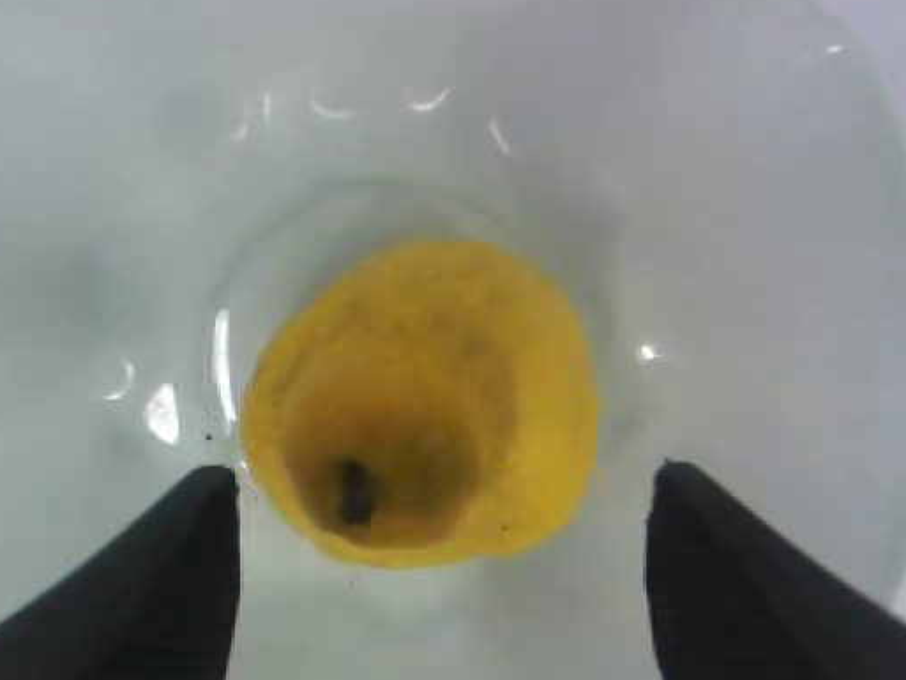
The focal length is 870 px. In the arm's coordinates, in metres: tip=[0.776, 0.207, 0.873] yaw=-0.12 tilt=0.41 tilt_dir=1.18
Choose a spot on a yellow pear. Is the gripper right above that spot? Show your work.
Yellow pear: pixel (385, 476)
Spot straight below the gripper: (432, 505)
Offset right in the picture ≈ -0.008 m
Offset up in the picture ≈ 0.005 m
Picture right, in the arm's axes = (cos(yaw), sin(yaw)) = (cos(-0.12), sin(-0.12)) = (0.993, -0.120)
Picture up, in the arm's axes = (-sin(yaw), cos(yaw)) = (0.120, 0.993)
Move = offset right × picture right + offset up × picture up = -0.008 × (0.993, -0.120) + 0.005 × (0.120, 0.993) = (-0.007, 0.006) m
Target = tip + move = (0.776, 0.207) + (-0.007, 0.006) = (0.769, 0.213) m
Distance to move = √((-0.007)² + 0.006²) = 0.009 m
Lined up (within 0.02 m)? 0.009 < 0.02, so yes
